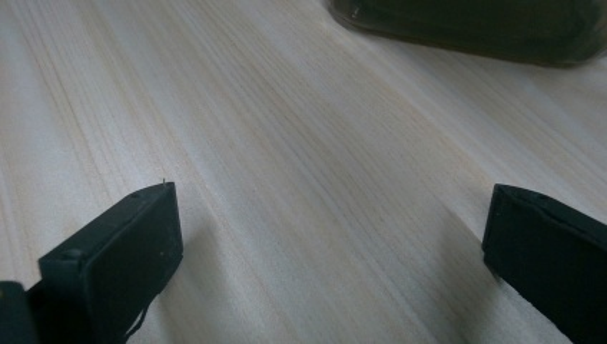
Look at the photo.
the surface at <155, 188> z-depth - 78 mm
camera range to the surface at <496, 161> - 110 mm
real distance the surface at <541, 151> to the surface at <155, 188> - 128 mm
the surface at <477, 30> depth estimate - 128 mm
